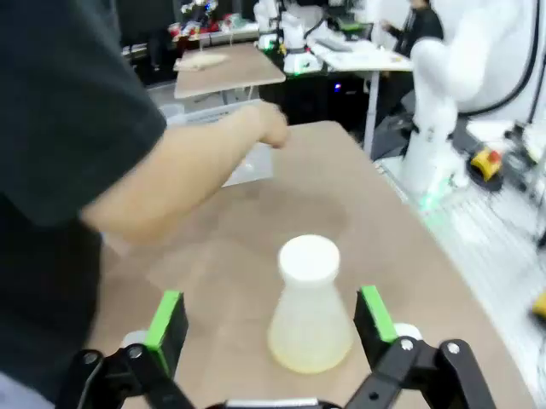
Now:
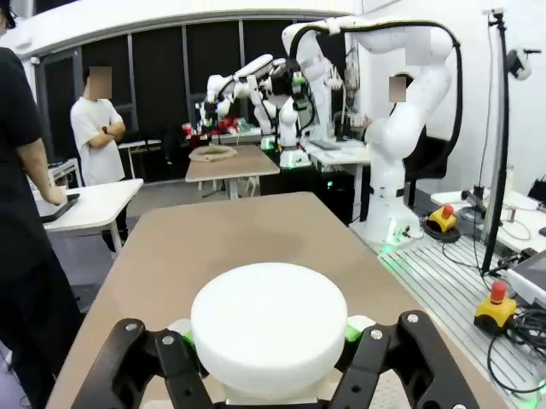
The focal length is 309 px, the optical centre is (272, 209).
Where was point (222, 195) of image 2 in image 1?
[216, 99]
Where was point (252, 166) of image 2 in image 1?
[252, 73]
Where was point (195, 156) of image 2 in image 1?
[185, 65]
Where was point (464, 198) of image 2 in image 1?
[507, 137]
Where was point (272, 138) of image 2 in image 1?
[273, 37]
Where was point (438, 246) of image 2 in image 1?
[484, 198]
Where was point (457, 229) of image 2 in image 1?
[501, 175]
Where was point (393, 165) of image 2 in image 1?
[444, 102]
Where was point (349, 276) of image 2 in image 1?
[412, 283]
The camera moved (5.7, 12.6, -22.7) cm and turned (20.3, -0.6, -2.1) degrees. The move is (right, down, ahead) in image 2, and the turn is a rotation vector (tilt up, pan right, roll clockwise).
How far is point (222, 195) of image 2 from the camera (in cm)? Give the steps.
Match in image 1: (216, 99)
Lens distortion: too large to triangulate
Depth by eye ≈ 399.6 cm
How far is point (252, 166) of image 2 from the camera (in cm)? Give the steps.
Match in image 1: (252, 73)
Lens distortion: too large to triangulate
Depth by eye ≈ 207.2 cm
